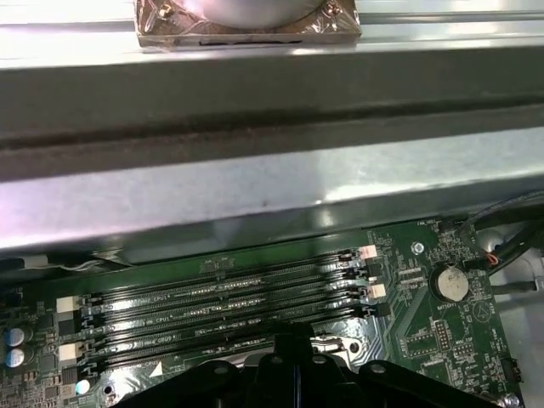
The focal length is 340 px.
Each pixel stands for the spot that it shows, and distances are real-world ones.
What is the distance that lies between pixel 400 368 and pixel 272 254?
0.307ft

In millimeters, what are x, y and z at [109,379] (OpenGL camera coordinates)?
(-79, -83, -163)

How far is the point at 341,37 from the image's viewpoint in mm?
250

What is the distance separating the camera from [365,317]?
186 millimetres

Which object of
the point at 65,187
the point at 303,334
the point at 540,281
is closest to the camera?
the point at 65,187

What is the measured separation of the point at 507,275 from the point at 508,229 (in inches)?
1.27

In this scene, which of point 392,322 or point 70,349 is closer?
point 70,349

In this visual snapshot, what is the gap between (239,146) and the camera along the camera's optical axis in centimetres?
3.9

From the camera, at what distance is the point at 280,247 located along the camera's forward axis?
188 mm

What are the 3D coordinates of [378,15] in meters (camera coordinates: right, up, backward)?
(0.086, 0.153, -0.265)

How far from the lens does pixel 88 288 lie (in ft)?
0.555

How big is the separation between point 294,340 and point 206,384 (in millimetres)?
45

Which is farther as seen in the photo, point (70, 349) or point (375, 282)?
point (375, 282)

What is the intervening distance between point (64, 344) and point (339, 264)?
14.0 centimetres

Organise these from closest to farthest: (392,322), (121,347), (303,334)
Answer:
(303,334) < (121,347) < (392,322)

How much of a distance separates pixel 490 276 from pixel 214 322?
0.185 meters

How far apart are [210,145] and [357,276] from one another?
6.38 inches

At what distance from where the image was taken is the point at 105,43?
22.0cm

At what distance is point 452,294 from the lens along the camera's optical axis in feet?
0.640

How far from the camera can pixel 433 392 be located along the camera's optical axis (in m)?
0.095

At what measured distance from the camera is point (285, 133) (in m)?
0.040

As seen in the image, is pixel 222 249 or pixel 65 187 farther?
pixel 222 249

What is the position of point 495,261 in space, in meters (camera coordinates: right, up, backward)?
(0.127, -0.030, -0.188)
